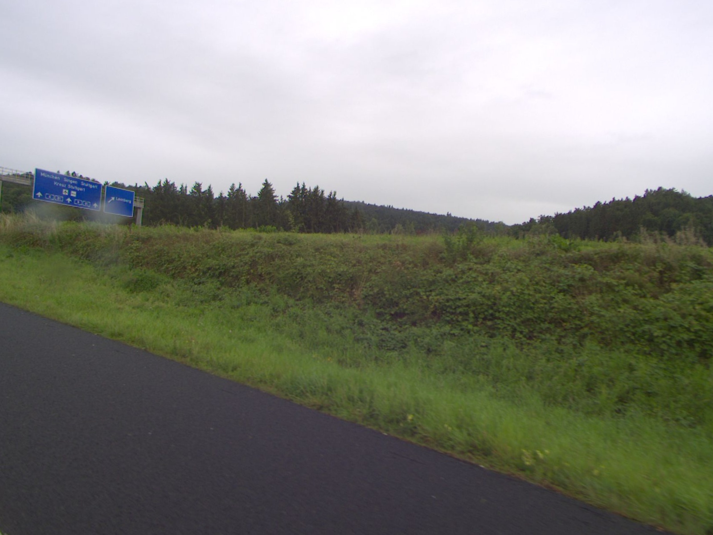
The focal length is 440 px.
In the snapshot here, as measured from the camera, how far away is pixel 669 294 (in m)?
8.13

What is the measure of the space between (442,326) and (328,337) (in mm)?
2405

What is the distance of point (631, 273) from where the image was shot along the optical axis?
8383 mm

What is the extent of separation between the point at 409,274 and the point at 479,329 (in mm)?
2419

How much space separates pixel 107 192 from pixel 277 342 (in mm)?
71538

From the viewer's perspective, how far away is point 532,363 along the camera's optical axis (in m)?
7.42

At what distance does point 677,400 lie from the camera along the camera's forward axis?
6.10 meters

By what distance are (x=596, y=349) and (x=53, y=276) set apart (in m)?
16.6

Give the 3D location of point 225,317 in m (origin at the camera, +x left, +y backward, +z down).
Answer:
(3.12, -10.55, 1.16)

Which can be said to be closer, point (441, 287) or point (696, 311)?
point (696, 311)

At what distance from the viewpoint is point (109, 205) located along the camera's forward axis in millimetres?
69365

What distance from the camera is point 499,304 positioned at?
28.8 ft

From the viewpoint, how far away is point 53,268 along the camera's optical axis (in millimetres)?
16534

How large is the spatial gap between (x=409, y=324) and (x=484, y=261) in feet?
8.39

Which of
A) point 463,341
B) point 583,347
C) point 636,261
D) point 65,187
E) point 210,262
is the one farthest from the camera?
point 65,187

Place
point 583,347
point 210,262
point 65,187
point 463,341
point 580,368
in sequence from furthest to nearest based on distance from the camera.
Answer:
1. point 65,187
2. point 210,262
3. point 463,341
4. point 583,347
5. point 580,368

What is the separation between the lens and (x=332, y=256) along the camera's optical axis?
1251 cm

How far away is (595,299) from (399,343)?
380 centimetres

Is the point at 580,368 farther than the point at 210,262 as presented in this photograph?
No

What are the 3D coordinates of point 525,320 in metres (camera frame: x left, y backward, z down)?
(-3.26, -8.38, 0.98)

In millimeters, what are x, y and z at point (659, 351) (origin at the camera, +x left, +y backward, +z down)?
(-5007, -7092, 1330)

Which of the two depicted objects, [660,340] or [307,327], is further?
[307,327]

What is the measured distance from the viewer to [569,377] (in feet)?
22.7
